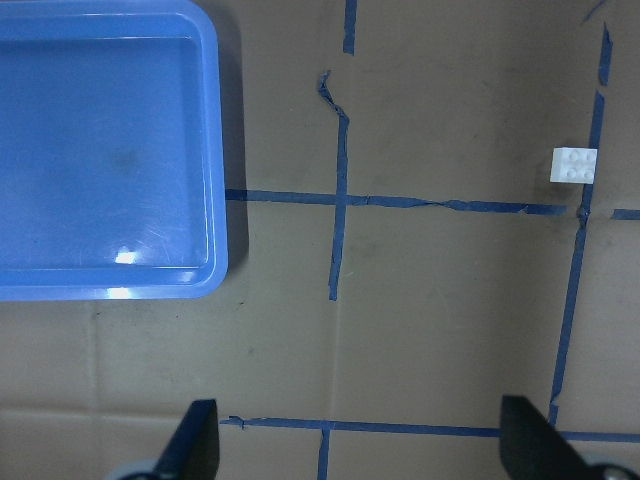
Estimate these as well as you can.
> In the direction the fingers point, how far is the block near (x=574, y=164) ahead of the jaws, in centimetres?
Estimated 27.3 cm.
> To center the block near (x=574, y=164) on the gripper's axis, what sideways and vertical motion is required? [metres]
Go 0.219 m to the right and 0.103 m up.
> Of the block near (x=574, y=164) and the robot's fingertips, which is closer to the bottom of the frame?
The robot's fingertips are nearer the bottom of the frame than the block near (x=574, y=164).
